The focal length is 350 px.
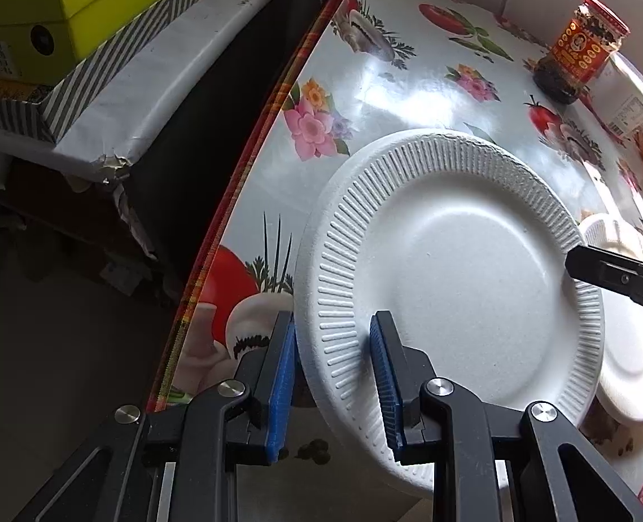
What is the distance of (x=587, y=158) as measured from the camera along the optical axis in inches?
10.58

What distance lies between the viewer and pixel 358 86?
0.725 ft

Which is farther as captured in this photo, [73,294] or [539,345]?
[73,294]

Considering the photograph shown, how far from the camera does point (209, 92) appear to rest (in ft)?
0.904

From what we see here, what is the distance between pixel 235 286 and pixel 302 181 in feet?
0.220

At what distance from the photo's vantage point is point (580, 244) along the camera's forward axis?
159 mm

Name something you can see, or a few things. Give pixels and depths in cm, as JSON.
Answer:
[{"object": "table", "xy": [407, 81], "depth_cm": 24.1}]

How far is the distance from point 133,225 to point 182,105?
0.245 metres

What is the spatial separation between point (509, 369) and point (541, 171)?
182 mm

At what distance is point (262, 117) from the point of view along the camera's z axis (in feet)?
0.565

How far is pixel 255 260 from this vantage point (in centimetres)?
15.5

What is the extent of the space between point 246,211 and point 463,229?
102 millimetres

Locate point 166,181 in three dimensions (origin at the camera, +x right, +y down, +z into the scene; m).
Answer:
(-0.137, -0.068, 0.280)

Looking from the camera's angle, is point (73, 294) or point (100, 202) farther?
point (73, 294)

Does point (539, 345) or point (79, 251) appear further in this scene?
point (79, 251)

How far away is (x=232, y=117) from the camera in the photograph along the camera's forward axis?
368mm

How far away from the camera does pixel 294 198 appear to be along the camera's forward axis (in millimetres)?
174

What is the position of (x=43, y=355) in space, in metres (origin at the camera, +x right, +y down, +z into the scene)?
(-0.674, 0.245, 0.621)
